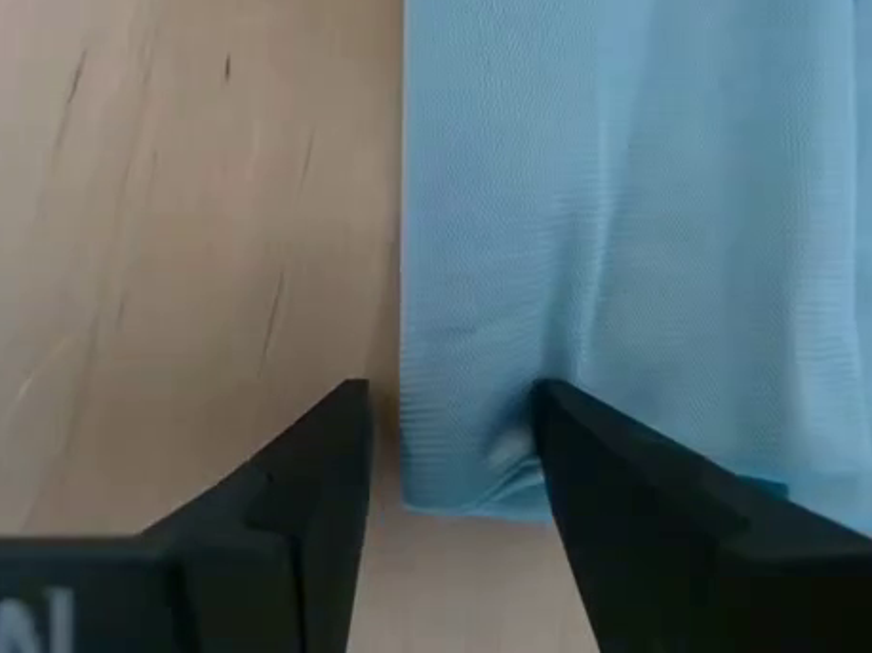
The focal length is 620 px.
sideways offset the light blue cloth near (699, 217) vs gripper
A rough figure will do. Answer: It's 5cm right.
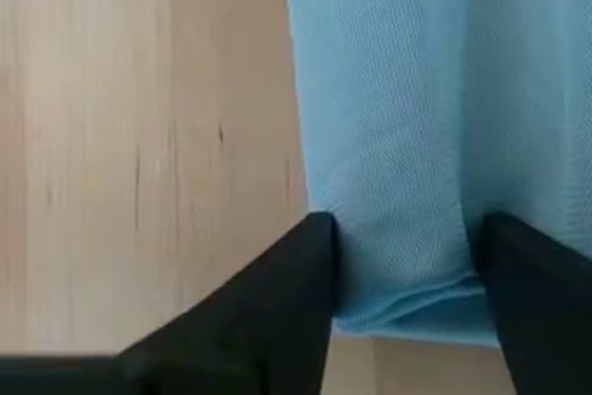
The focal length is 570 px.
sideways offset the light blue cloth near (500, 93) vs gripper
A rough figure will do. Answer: It's 2cm right.
